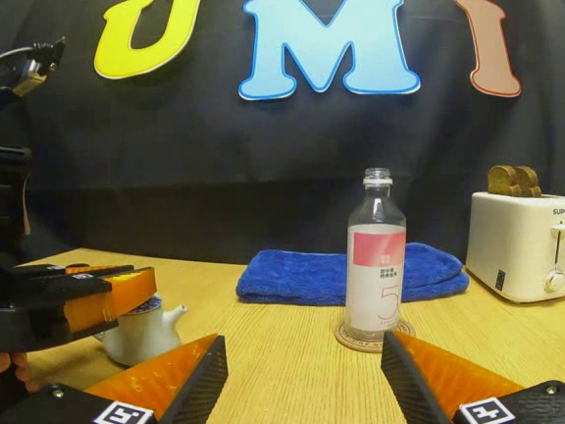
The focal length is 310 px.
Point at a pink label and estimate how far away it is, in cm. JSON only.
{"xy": [375, 255], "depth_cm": 27.1}
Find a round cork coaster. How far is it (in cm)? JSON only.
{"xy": [361, 344], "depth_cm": 27.9}
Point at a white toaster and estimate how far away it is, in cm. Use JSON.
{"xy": [526, 246], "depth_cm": 31.4}
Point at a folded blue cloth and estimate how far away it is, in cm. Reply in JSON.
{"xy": [318, 276], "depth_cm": 43.4}
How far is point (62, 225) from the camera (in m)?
0.61
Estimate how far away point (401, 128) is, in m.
0.53
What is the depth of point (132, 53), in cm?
54.5
